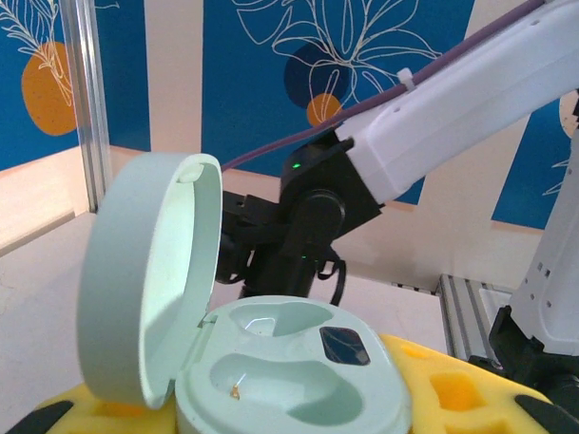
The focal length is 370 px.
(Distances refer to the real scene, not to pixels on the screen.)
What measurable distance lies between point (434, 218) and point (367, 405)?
2.145ft

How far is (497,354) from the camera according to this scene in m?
0.38

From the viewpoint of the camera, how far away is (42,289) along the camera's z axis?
0.54 metres

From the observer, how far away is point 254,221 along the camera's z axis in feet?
0.92

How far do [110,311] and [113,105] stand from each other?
793 millimetres

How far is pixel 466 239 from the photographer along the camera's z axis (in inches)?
26.16

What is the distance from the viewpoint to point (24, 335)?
1.515 ft

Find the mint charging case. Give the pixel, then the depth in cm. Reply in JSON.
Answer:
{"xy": [297, 372], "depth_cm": 6.7}

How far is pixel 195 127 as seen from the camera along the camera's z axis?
0.71 metres

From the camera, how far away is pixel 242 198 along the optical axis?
30.8 centimetres

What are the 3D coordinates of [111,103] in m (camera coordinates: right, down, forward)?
(-0.353, -0.225, 0.736)

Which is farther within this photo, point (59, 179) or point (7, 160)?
point (59, 179)

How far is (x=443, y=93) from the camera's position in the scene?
237 millimetres

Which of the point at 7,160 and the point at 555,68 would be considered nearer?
the point at 555,68

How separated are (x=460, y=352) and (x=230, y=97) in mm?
553

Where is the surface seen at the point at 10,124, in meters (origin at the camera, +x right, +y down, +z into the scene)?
(-0.452, -0.150, 0.598)

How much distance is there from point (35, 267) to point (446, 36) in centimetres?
72.6
